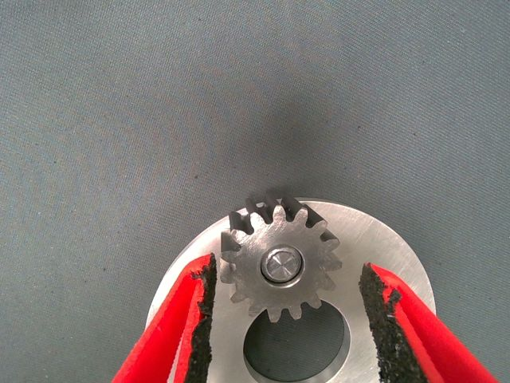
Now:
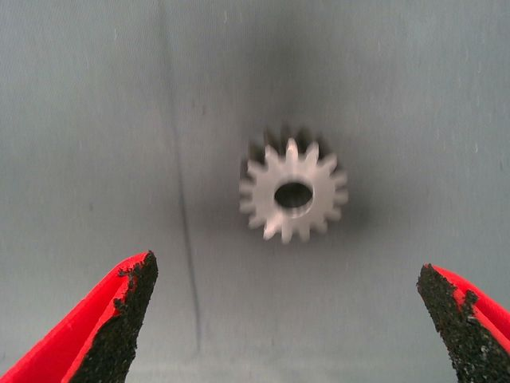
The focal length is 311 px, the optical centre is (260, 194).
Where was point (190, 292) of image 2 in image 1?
out of view
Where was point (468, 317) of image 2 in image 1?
on the gripper
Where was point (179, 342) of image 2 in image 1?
out of view
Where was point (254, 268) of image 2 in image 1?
out of view
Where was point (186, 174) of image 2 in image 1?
out of view
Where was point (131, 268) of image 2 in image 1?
on the gripper
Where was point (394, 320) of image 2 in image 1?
out of view
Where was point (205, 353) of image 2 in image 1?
out of view
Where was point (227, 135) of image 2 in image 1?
out of view
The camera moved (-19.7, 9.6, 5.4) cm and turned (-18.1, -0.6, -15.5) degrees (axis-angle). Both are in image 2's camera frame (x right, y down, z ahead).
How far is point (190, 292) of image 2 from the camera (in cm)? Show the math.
In image 1: out of view, so can't triangulate
Depth ≈ 17.1 cm
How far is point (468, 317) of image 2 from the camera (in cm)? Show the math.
In image 1: it moves with the camera, so can't triangulate
Depth ≈ 7.5 cm
